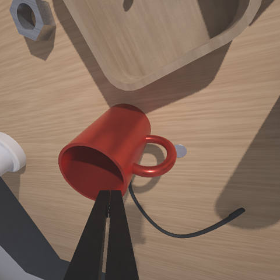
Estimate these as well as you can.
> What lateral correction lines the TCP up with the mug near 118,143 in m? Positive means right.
0.005
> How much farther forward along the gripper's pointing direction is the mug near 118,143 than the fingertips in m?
0.033
